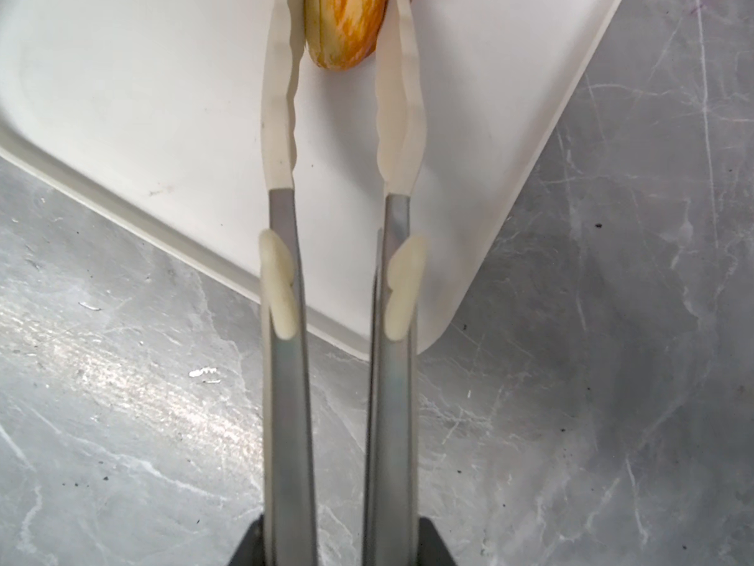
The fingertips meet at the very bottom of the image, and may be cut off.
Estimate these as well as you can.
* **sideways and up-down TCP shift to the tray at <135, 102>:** 3.1 inches left and 3.1 inches up.
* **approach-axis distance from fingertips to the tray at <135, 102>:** 4.9 inches.
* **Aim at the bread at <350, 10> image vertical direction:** Up.
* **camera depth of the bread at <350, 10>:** 5.4 inches.
